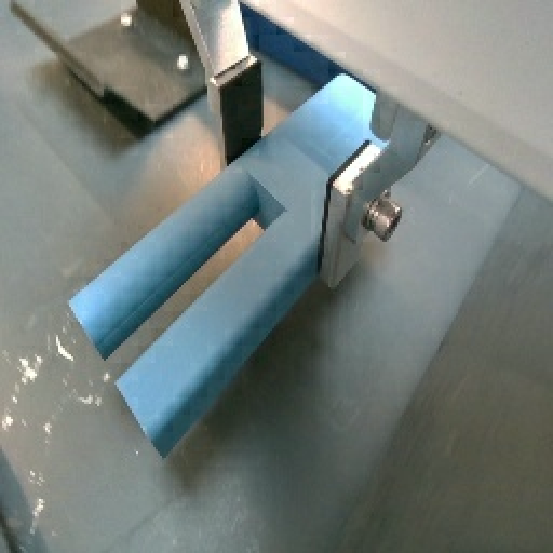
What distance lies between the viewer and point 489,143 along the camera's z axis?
6.2cm

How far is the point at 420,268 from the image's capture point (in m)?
0.187

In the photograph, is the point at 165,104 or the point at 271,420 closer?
the point at 271,420

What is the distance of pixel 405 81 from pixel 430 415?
4.00 inches

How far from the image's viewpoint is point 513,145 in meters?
0.060

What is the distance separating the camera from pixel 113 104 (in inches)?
9.80

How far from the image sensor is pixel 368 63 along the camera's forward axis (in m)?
0.074

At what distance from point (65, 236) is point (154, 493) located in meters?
0.123

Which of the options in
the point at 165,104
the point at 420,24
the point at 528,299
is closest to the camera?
the point at 420,24

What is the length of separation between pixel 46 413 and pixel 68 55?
0.166 metres

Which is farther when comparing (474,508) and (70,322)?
(70,322)

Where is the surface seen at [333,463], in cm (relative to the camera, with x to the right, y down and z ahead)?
(2.6, 5.8, 13.9)

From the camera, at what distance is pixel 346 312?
0.173 meters

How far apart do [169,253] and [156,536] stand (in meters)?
0.080

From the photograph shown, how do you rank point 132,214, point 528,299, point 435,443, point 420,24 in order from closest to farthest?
1. point 420,24
2. point 435,443
3. point 528,299
4. point 132,214

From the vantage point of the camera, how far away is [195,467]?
0.137 metres

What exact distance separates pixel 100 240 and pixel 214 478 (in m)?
0.119

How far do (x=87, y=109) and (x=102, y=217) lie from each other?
0.291 feet

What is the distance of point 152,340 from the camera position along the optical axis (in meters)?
0.163

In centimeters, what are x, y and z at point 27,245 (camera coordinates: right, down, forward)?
(-13.6, -1.3, 18.7)

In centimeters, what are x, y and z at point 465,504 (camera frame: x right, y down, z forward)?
(6.0, 5.2, 10.2)

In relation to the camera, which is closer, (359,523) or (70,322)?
(359,523)

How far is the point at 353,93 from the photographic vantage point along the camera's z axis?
0.552 ft
